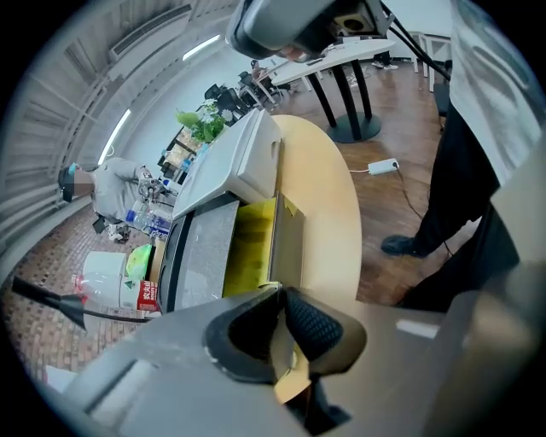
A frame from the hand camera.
<question>Could you tell me how far apart the surface at (222, 185) and the surface at (352, 281) really are?</question>
<answer>6.6 inches</answer>
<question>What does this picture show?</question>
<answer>It's a wide, fisheye view from a gripper near a table with an open box with a yellow interior, in a room with people and other tables.</answer>
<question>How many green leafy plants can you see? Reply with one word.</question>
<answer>One</answer>
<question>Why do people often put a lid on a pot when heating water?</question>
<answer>A lid traps heat and steam, so the water boils faster.</answer>
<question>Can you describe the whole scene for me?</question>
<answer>A dark gripper reaches toward a table with a rounded wooden edge, where a box with a yellow interior and a large white case sit. A person in a grey top is on the left among various items, and someone in dark trousers stands on the right. Behind them are white tables, a green plant and a brown floor.</answer>
